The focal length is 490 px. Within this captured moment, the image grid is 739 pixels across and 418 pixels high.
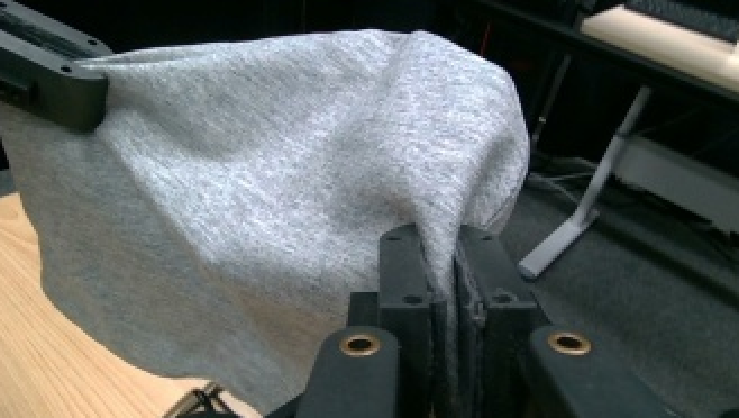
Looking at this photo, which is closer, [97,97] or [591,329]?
[97,97]

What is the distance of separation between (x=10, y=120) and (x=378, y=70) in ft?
0.43

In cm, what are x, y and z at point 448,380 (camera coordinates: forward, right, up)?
(8.6, 1.4, -3.1)

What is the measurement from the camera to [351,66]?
171 mm

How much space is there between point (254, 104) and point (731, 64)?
1.14 m

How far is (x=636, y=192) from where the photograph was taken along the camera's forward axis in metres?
1.91

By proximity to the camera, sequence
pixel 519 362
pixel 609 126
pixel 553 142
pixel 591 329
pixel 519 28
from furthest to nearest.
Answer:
1. pixel 553 142
2. pixel 609 126
3. pixel 591 329
4. pixel 519 28
5. pixel 519 362

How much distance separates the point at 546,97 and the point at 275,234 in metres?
2.00

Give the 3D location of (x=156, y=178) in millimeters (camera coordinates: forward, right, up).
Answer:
(167, -71, 10)

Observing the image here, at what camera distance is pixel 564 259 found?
1.57 meters

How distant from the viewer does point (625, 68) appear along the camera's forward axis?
0.90 meters

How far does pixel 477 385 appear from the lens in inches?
3.15

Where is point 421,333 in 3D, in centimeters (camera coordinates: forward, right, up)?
(7.6, 0.8, -2.0)

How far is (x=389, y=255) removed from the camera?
0.09m

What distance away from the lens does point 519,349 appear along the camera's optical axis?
0.07m

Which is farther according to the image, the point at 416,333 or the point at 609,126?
the point at 609,126

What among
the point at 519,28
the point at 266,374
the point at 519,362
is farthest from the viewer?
the point at 519,28

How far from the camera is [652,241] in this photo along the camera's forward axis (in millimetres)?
1708

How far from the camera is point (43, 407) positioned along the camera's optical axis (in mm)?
357

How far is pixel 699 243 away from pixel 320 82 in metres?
2.01

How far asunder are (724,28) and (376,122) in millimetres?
1321

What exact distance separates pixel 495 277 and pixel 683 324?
5.418 ft

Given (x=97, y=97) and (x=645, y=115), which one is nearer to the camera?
(x=97, y=97)
